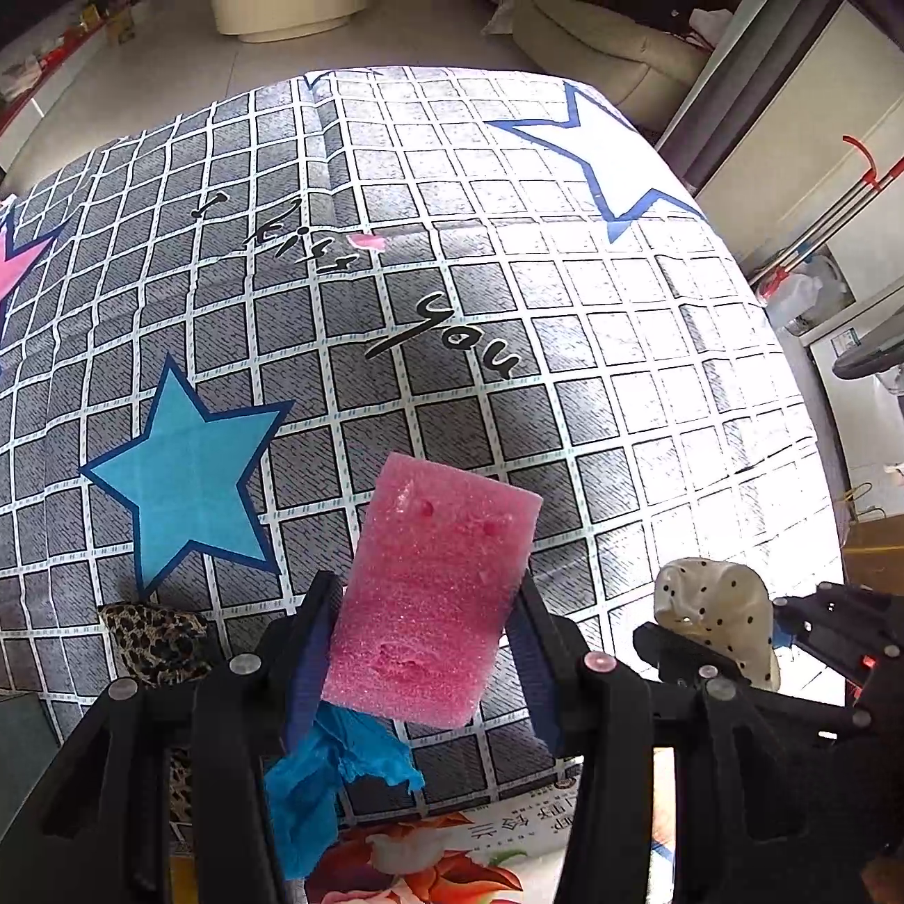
I'd like to know the width of the pink foam sponge at x=444, y=544. 41 millimeters
Which is the more faraway one, the pink foam sponge at x=444, y=544 or the blue cloth at x=348, y=745? the blue cloth
The pink foam sponge at x=444, y=544 from the blue cloth at x=348, y=745, distance? 100 millimeters
